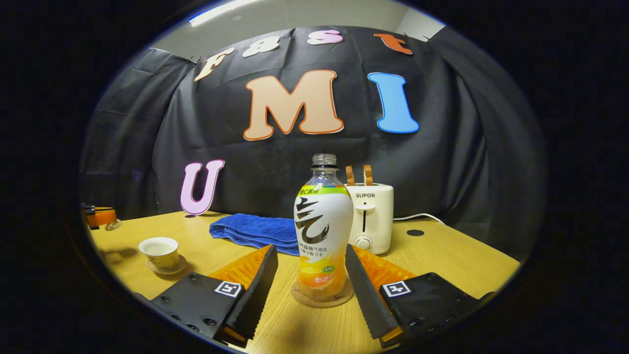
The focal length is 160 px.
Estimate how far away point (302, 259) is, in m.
0.16
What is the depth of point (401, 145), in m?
0.49
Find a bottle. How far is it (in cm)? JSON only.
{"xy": [324, 207], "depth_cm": 14.1}
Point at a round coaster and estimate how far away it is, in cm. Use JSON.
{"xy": [339, 299], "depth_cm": 16.5}
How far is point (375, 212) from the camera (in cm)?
28.9
